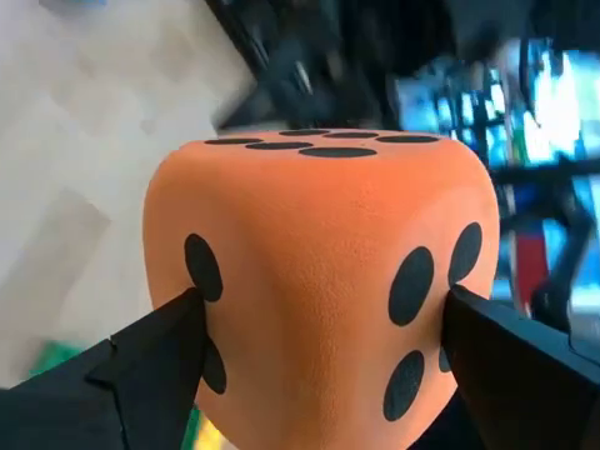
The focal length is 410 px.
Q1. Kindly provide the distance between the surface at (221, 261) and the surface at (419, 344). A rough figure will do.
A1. 2 inches

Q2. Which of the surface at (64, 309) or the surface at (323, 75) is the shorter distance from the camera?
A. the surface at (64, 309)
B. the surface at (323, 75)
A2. B.

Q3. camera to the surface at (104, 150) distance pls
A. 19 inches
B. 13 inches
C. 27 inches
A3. B.

